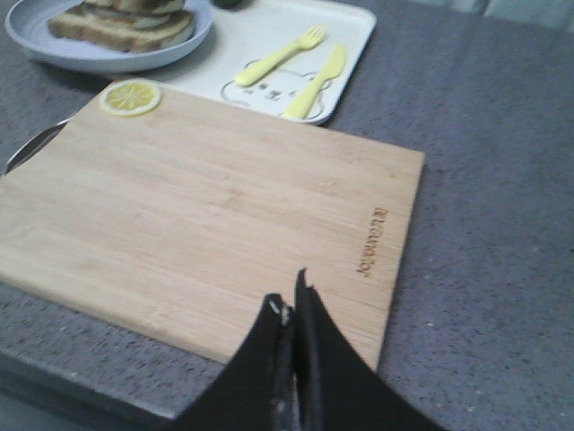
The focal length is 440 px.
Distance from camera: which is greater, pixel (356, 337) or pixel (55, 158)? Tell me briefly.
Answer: My answer is pixel (55, 158).
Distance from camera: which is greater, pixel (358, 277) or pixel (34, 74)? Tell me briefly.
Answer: My answer is pixel (34, 74).
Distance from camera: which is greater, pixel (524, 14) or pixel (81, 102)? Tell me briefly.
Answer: My answer is pixel (524, 14).
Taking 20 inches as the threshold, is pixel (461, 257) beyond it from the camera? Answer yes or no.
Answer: No
